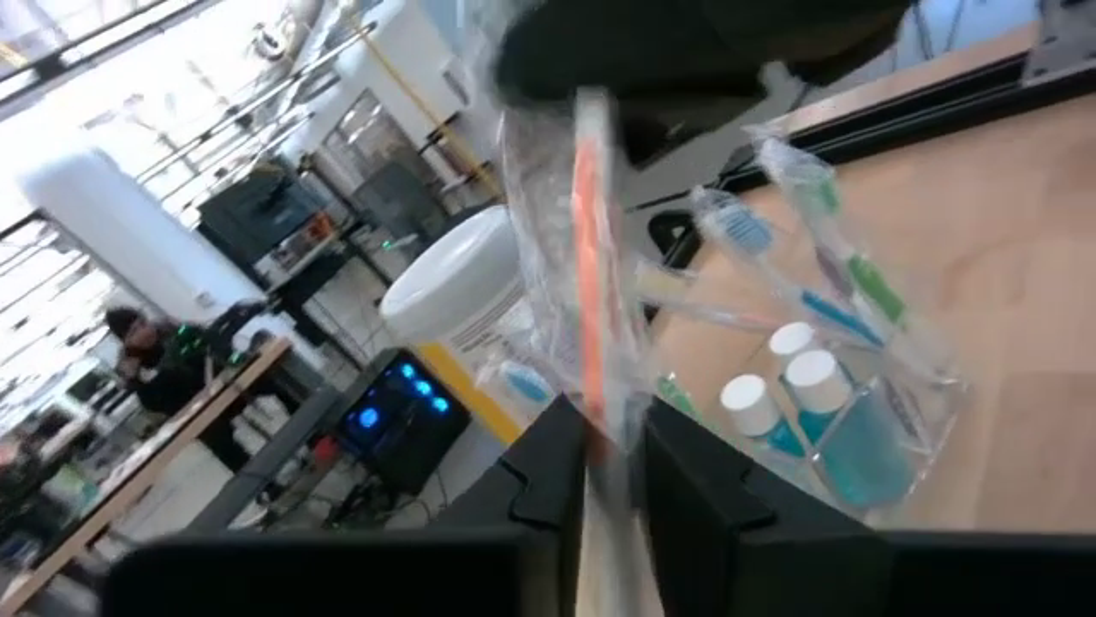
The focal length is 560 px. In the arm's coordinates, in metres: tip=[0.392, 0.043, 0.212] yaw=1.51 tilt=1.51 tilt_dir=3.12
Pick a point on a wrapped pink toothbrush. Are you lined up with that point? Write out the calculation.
Wrapped pink toothbrush: at (589, 326)
Spot straight below the gripper: below the picture
Offset right in the picture ~ 0.008 m
Offset up in the picture ~ -0.006 m (as if seen from straight overhead; perspective puts the point's pixel above the landing spot)
Picture right, in the arm's axes = (cos(yaw), sin(yaw)) = (cos(1.51), sin(1.51)) = (0.061, 0.998)
Picture up, in the arm's axes = (-sin(yaw), cos(yaw)) = (-0.998, 0.061)
Move = offset right * picture right + offset up * picture up = 0.008 * (0.061, 0.998) + (-0.006) * (-0.998, 0.061) = (0.006, 0.008) m
Goal = tip + move = (0.392, 0.043) + (0.006, 0.008) = (0.398, 0.051) m
Distance to move = sqrt(0.006**2 + 0.008**2) = 0.010 m
Lined up (within 0.02 m)? 0.010 < 0.02, so yes
